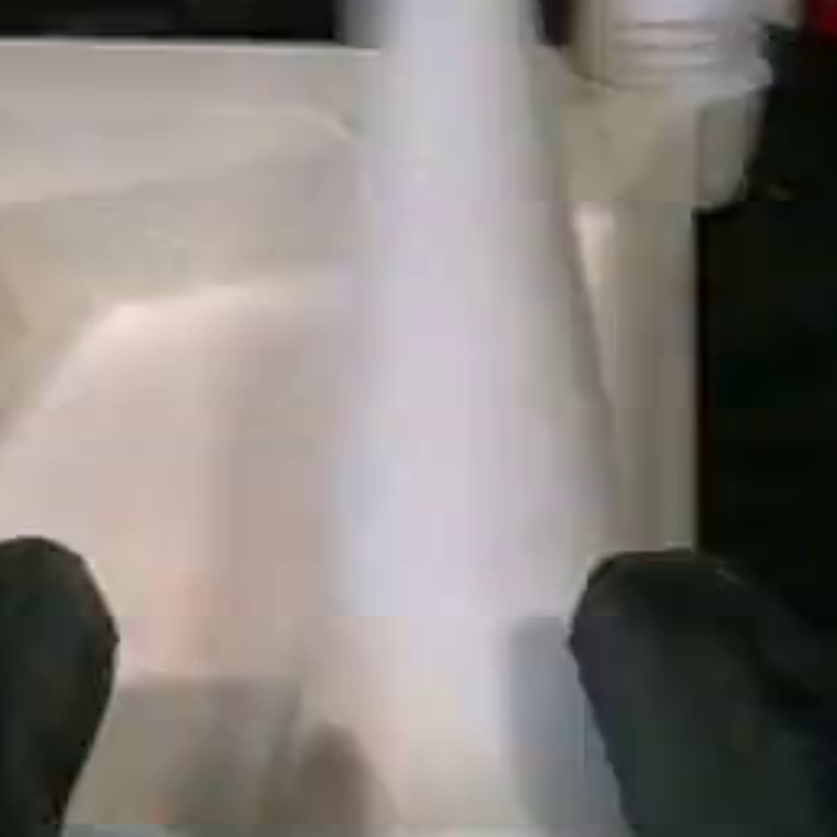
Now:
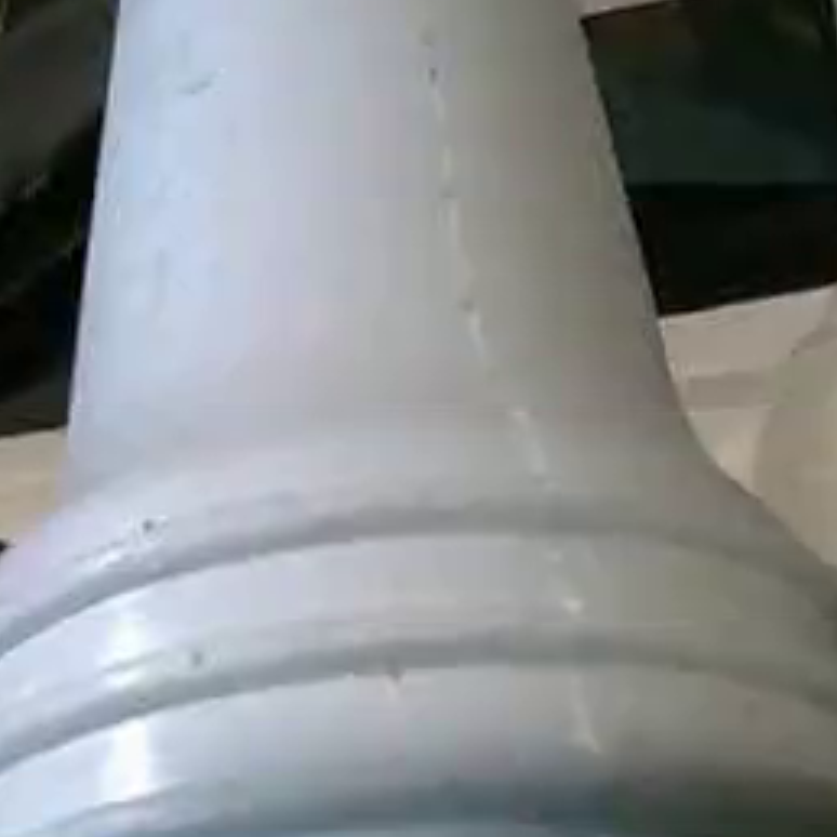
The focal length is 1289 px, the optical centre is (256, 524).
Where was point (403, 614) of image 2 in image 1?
moved
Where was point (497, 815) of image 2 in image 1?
moved
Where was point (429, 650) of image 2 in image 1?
moved
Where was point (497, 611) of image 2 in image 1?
moved
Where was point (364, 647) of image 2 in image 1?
moved
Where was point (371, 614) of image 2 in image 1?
moved
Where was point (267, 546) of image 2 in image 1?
moved
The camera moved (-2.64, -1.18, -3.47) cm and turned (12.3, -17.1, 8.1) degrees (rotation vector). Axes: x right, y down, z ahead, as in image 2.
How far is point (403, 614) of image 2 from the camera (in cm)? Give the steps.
In image 1: it moved, so can't triangulate
Estimated depth ≈ 6.0 cm
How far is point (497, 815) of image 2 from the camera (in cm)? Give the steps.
In image 1: it moved, so can't triangulate
Estimated depth ≈ 5.5 cm
